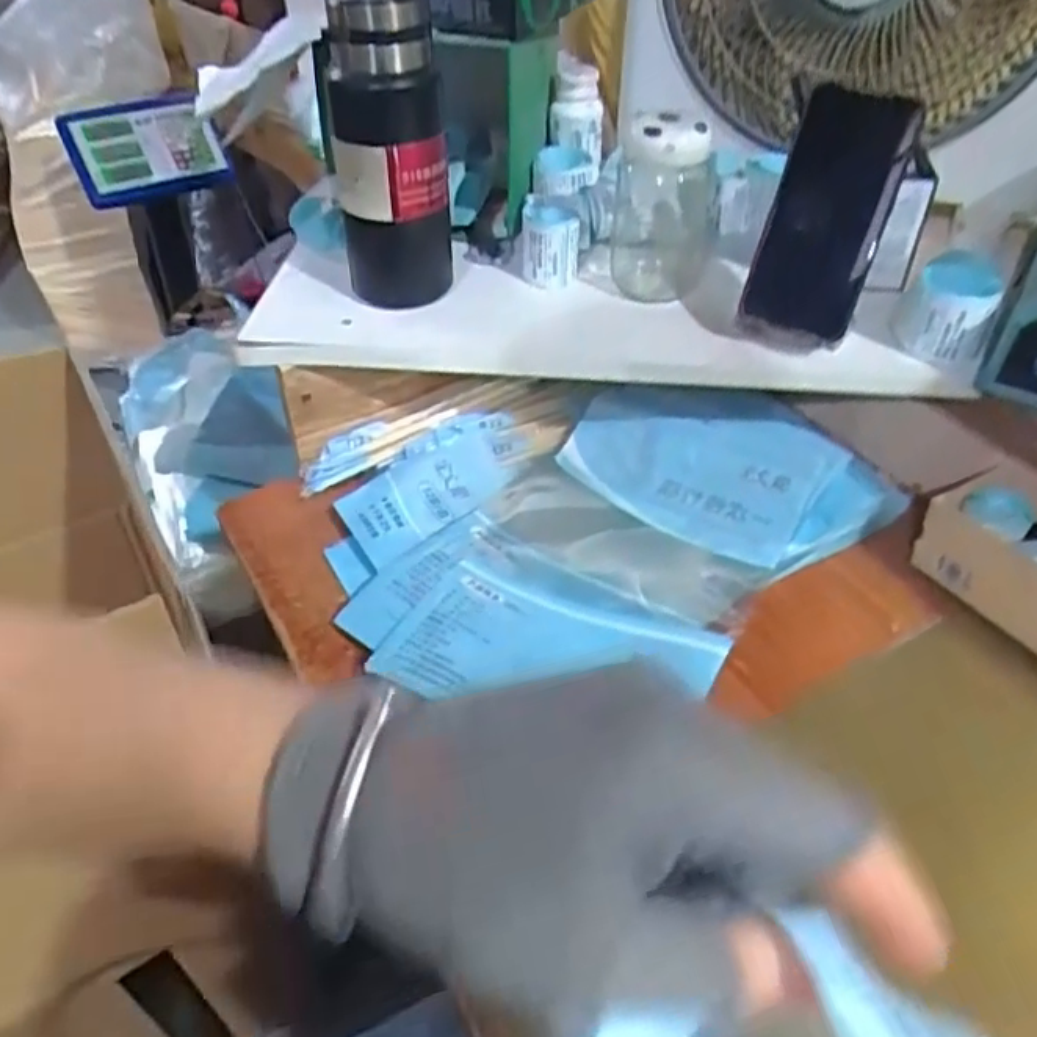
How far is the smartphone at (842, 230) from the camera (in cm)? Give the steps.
Edge pixels: (880, 96), (792, 343)
Actual size across the view ≈ 18.2 cm
Size in the image = sqrt((880 - 792)^2 + (343 - 96)^2) = 262 px
Focal length ≈ 880 px
Depth = focal length * actual size / size in the image = 880 * 18.2 / 262 = 61.1 cm
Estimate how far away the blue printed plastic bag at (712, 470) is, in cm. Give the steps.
Edge pixels: (589, 403), (861, 539)
Actual size across the view ≈ 23.8 cm
Size in the image = sqrt((861 - 589)^2 + (539 - 403)^2) = 304 px
Depth = focal length * actual size / size in the image = 880 * 23.8 / 304 = 68.9 cm
